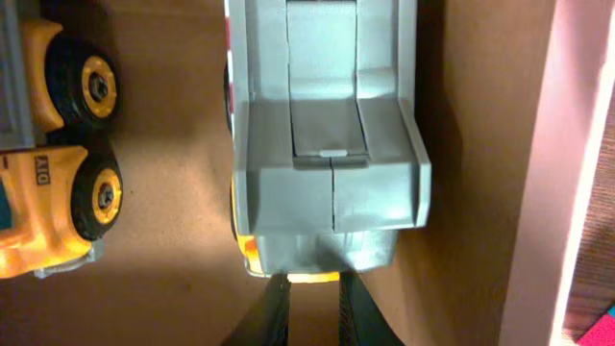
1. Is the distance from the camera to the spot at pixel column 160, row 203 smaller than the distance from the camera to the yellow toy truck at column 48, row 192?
No
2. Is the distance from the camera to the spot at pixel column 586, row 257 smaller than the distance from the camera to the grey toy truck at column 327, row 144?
No
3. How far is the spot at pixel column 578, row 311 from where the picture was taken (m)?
0.176 meters
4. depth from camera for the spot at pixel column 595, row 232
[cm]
16.9 centimeters
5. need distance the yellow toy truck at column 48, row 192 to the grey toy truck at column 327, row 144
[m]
0.097 meters
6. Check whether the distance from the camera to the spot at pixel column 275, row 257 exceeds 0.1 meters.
No
